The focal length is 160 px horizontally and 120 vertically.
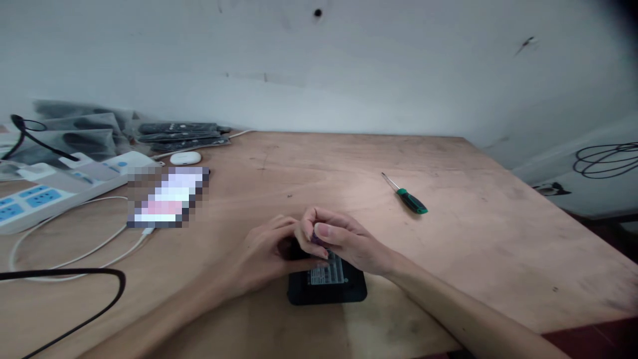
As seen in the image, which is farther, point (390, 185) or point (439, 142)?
point (439, 142)

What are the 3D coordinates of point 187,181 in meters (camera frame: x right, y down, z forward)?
(-0.283, 0.001, 0.340)

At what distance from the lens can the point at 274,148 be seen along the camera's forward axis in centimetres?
44.2

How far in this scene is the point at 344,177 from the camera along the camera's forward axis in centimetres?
39.0

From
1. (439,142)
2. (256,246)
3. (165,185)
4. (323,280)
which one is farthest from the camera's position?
(439,142)

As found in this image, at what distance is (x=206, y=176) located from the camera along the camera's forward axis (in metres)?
0.368

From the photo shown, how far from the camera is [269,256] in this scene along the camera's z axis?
210mm

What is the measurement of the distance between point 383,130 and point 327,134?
0.686 ft

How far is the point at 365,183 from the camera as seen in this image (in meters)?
0.384

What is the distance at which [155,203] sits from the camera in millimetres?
303

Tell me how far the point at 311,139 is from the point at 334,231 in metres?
0.410

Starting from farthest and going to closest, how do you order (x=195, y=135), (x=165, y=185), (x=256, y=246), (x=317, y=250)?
(x=195, y=135) > (x=165, y=185) > (x=256, y=246) > (x=317, y=250)

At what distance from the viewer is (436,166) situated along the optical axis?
1.539 ft

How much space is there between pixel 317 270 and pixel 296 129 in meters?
0.470

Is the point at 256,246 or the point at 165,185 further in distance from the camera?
the point at 165,185

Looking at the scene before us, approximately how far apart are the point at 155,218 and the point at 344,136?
548mm

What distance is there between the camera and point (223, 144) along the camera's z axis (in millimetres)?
413

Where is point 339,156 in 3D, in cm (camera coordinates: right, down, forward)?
(6.2, -9.0, 44.4)

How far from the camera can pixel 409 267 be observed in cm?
19.1

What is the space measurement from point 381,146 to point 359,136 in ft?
0.295

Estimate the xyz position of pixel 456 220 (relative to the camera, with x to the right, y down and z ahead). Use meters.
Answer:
(0.301, 0.115, 0.341)

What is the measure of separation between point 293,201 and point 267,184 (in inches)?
3.21

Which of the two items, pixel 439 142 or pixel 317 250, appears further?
pixel 439 142
